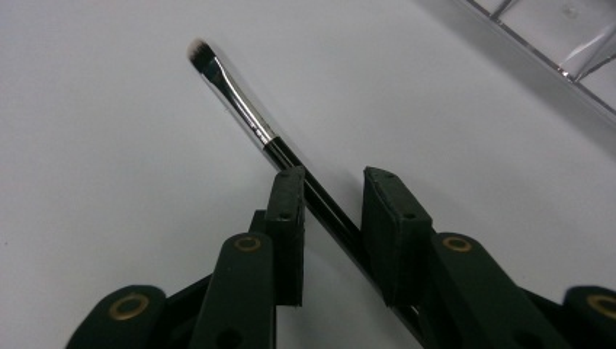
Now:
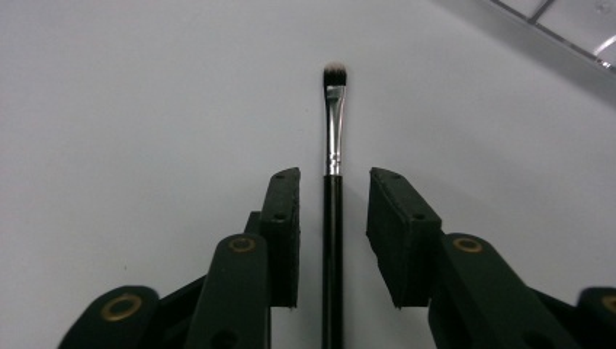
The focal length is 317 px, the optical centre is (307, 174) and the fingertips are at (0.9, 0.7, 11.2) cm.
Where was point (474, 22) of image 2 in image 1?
[433, 11]
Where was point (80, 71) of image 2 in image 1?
out of view
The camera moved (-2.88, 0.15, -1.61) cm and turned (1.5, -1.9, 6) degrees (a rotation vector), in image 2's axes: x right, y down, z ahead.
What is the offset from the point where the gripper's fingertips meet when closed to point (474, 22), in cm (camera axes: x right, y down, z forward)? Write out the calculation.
Match in image 1: (433, 11)
Lens distortion: small
With the camera's turn undone = (433, 11) rotated by (-1.5, 1.9, -6) degrees = (426, 7)
Shift in x = 426 - 474 = -48 px
Pixels from centre = 426 - 307 = 119 px
Depth = (focal length * move right - pixels from centre * move ahead) / shift = (317 * (-2.88) - 119 * (-1.61)) / (-48) = (-912.96 - (-191.59)) / (-48) = -721.37 / (-48) = 15.0 cm
Right of the camera = (x - centre x) * depth / focal length = (474 - 307) * 15.0 / 317 = 7.9 cm
Down from the camera = (y - centre y) * depth / focal length = (22 - 174) * 15.0 / 317 = -7.2 cm
From the fingertips = (right, down, depth) - fingertips = (7.9, -7.2, 15.0) - (0.9, 0.7, 11.2) = (7.0, -7.9, 3.8) cm
Between the fingers? no
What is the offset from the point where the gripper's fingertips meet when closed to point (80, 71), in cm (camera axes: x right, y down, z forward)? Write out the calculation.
Match in image 1: out of view, so can't triangulate
Depth by eye ~ 14.4 cm
Right of the camera = (x - centre x) * depth / focal length = (80 - 307) * 14.4 / 317 = -10.3 cm
Down from the camera = (y - centre y) * depth / focal length = (71 - 174) * 14.4 / 317 = -4.7 cm
From the fingertips = (right, down, depth) - fingertips = (-10.3, -4.7, 14.4) - (0.9, 0.7, 11.2) = (-11.2, -5.4, 3.2) cm
Between the fingers? no
